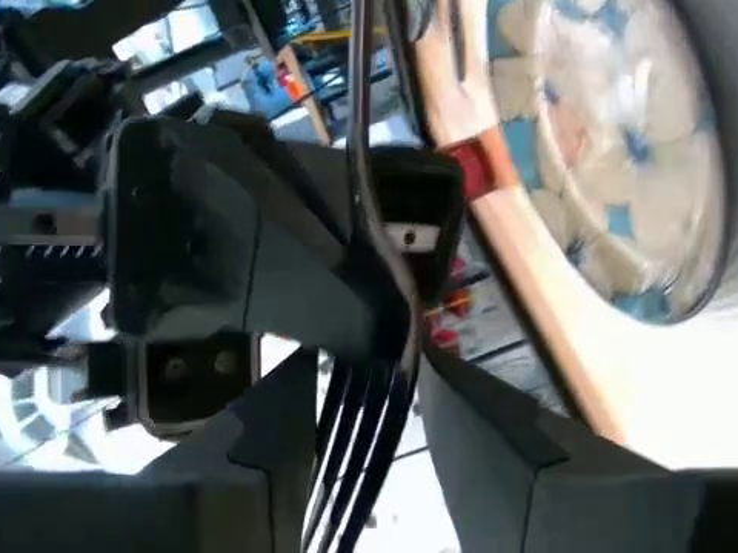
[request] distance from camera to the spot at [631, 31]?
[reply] ~22 cm
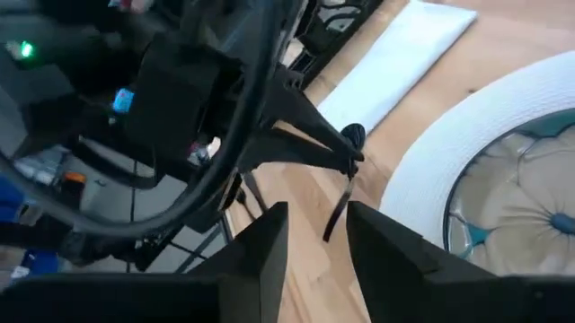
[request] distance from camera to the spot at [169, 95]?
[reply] ~15 cm
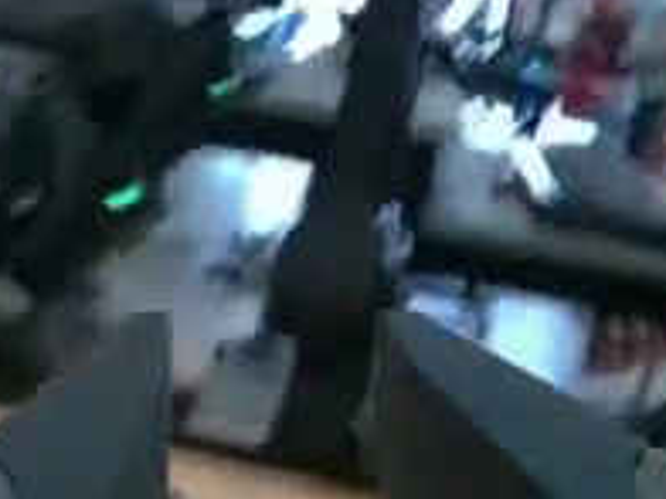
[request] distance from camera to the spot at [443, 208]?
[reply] ~110 cm
